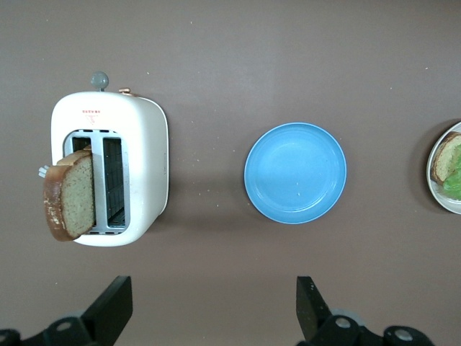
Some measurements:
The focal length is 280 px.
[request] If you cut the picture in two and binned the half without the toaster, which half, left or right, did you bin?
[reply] Right
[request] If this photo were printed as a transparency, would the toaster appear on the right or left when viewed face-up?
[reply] Left
